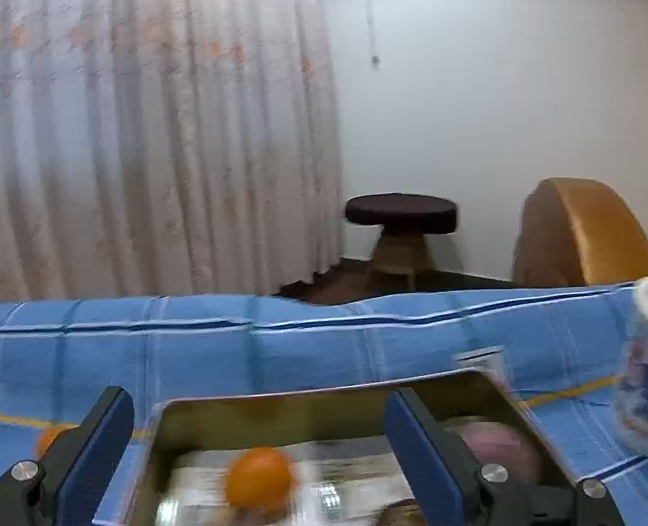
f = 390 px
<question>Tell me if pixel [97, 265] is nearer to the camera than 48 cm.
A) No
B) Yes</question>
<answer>A</answer>
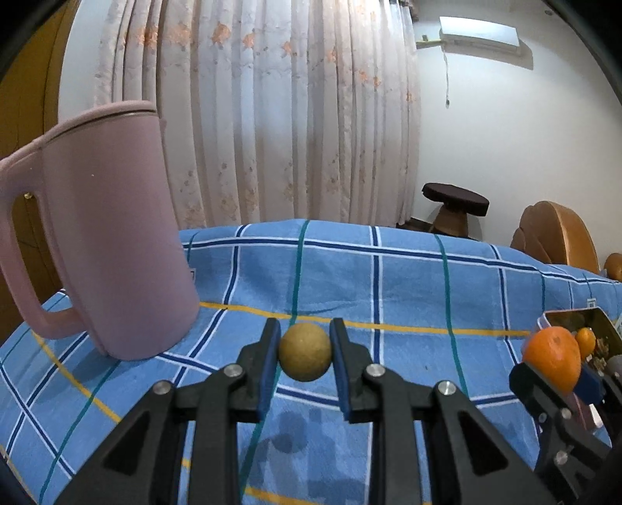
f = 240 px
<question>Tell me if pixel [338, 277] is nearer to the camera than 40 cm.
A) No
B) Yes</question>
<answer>B</answer>
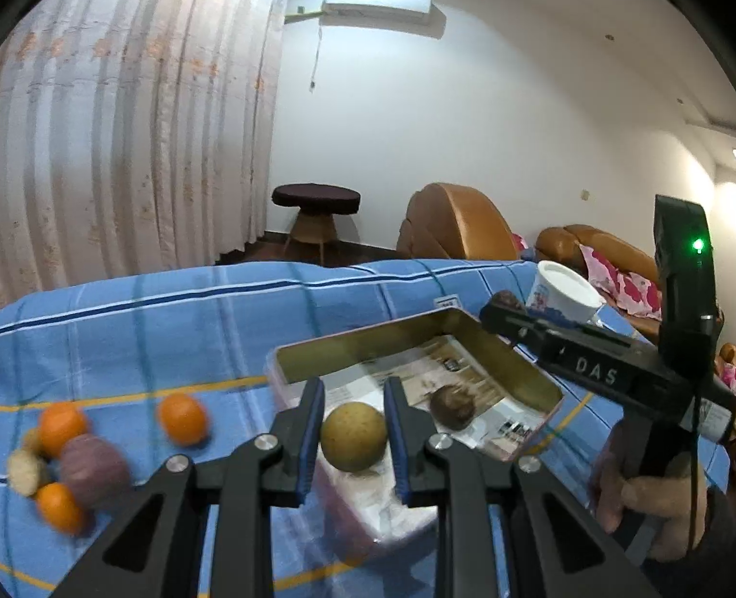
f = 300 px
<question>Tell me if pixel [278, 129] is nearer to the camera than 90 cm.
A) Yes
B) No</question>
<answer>B</answer>
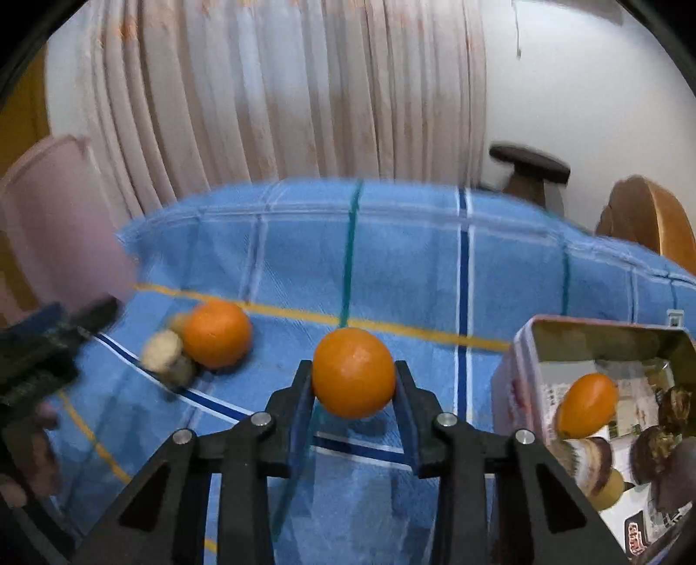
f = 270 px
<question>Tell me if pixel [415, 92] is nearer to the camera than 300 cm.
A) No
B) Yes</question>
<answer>B</answer>
